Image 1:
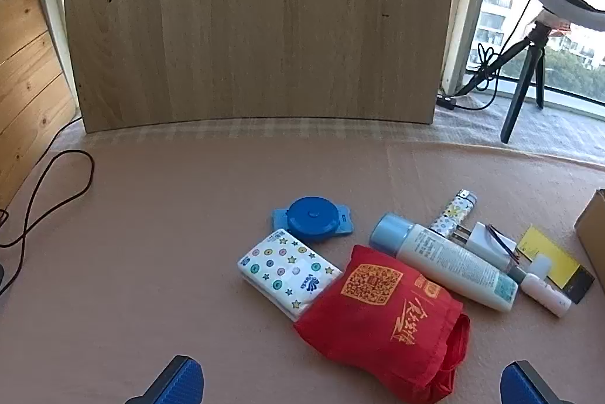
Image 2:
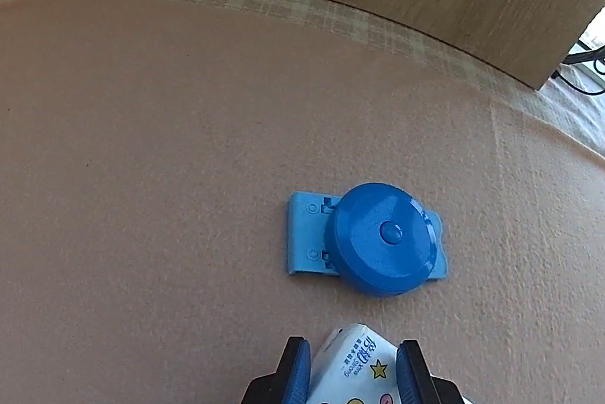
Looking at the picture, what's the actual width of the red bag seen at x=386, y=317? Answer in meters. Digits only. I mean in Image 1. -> 0.118
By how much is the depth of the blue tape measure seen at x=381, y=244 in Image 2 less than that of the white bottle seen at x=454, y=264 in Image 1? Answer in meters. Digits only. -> 0.159
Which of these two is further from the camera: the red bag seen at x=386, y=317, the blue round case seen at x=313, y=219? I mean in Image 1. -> blue round case
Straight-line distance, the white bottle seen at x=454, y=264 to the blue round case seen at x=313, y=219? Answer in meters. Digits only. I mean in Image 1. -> 0.135
